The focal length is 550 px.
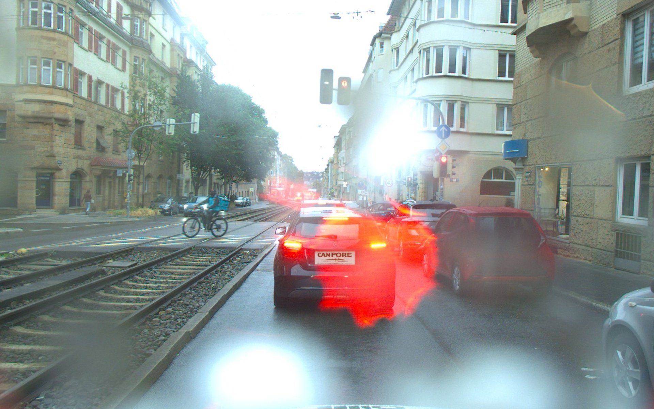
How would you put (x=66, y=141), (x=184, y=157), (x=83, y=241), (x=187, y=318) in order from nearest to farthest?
(x=187, y=318) < (x=83, y=241) < (x=66, y=141) < (x=184, y=157)

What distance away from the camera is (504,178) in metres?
34.9

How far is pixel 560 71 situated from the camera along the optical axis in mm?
16776

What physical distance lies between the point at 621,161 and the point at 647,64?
6.91ft

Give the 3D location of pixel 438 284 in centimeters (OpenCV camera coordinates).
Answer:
(202, 151, 1046)

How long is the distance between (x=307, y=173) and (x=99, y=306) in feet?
12.2

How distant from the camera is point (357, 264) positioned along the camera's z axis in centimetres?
758

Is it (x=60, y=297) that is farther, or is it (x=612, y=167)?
(x=612, y=167)

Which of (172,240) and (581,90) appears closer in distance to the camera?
(581,90)

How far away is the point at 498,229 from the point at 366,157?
63180 millimetres

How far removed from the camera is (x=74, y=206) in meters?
37.7

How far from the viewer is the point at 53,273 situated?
1094cm

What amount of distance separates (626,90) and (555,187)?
5.01 m

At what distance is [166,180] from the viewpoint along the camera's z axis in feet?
194

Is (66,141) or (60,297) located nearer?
(60,297)

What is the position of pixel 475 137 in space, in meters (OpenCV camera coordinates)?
(8.98, -3.82, 34.46)

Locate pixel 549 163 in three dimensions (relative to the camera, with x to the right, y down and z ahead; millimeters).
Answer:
(6510, -1087, 16504)

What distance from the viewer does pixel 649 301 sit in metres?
4.23

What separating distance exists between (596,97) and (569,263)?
13.2 ft

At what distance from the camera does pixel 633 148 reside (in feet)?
39.6

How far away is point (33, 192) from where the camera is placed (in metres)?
33.9

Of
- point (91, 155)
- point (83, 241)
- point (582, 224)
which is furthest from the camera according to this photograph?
point (91, 155)

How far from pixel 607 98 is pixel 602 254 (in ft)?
11.8
